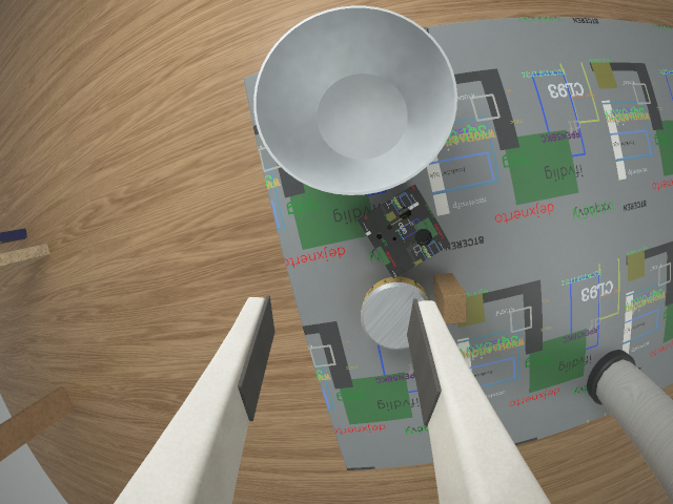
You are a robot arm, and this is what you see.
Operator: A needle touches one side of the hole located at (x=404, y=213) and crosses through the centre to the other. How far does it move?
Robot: approximately 14 mm
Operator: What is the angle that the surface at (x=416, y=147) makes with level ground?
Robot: approximately 58 degrees
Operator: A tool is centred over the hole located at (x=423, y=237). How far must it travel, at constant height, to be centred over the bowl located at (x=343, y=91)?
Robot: approximately 157 mm
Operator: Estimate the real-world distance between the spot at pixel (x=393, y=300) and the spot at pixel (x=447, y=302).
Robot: approximately 75 mm
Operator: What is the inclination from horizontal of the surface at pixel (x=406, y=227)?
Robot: approximately 0 degrees
